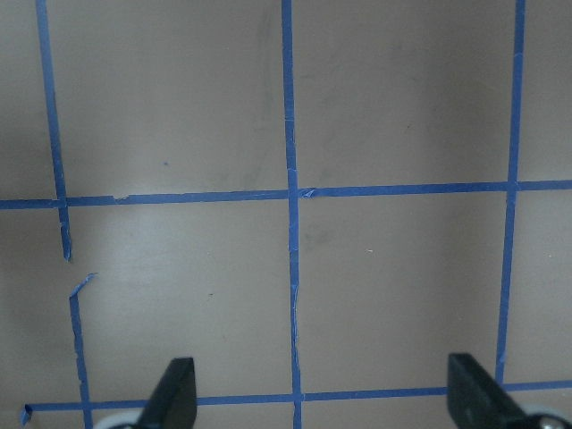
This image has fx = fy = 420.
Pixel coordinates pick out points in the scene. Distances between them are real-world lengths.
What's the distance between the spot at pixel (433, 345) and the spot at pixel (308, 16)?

Taking depth into account, the spot at pixel (433, 345) and the spot at pixel (308, 16) are 37.9cm apart.

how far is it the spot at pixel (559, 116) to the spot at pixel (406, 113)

Going straight from the spot at pixel (559, 116) to the spot at pixel (406, 113) covers 16.2cm.

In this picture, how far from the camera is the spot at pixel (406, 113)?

The range from the camera to the spot at pixel (406, 113) is 42.9cm.

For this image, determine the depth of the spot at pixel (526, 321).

Looking through the camera, the spot at pixel (526, 321) is about 46.9cm away.

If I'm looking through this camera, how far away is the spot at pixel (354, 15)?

The spot at pixel (354, 15) is at a depth of 41.2cm.

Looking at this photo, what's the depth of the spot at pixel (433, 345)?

The spot at pixel (433, 345) appears at a camera distance of 47.1cm.

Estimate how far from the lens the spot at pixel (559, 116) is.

Relative to the camera, the spot at pixel (559, 116) sits at a depth of 43.2cm.

